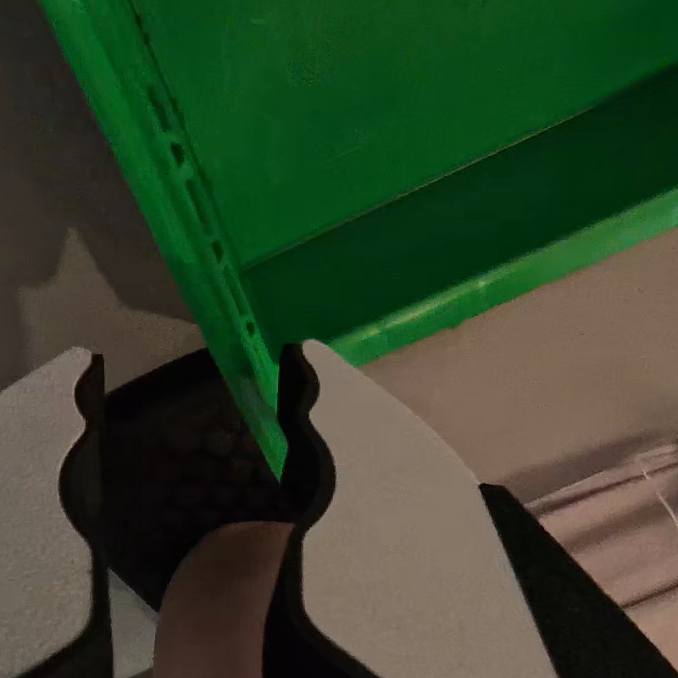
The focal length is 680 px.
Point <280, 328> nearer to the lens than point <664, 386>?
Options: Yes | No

Yes

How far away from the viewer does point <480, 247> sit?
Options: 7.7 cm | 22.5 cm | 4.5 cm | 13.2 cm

22.5 cm

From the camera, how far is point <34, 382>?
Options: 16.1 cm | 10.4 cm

10.4 cm

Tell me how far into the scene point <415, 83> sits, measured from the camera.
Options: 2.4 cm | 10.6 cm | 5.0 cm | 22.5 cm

22.5 cm

